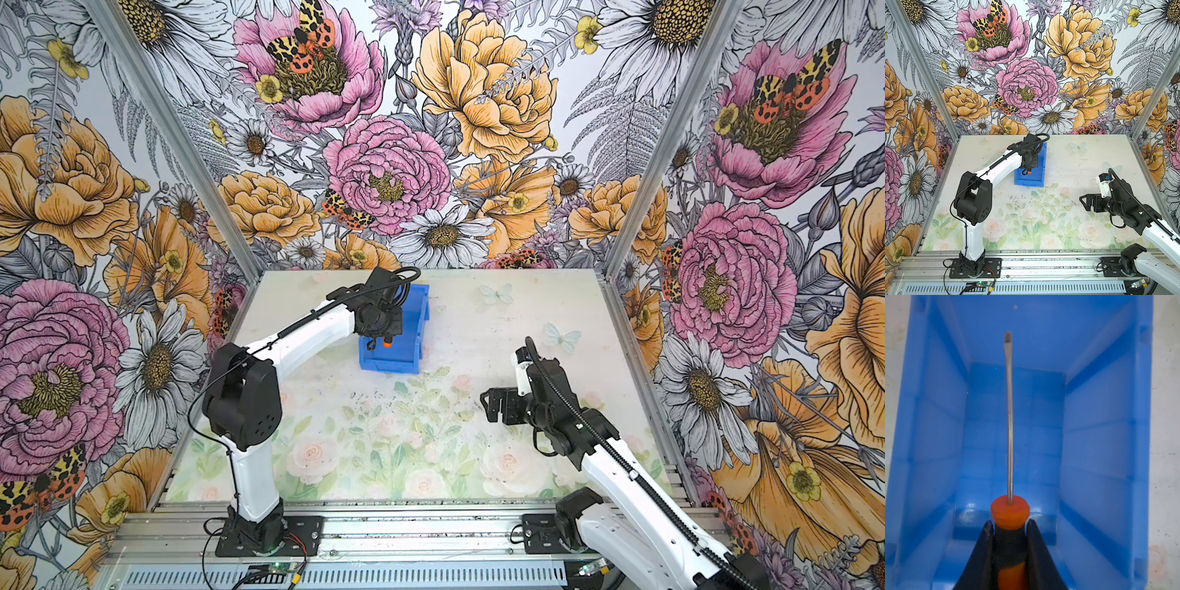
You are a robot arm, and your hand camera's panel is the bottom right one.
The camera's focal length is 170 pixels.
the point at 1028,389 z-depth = 209 mm
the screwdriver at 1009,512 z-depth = 79 mm
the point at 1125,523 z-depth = 112 mm
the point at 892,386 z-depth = 181 mm
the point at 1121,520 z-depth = 116 mm
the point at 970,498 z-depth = 192 mm
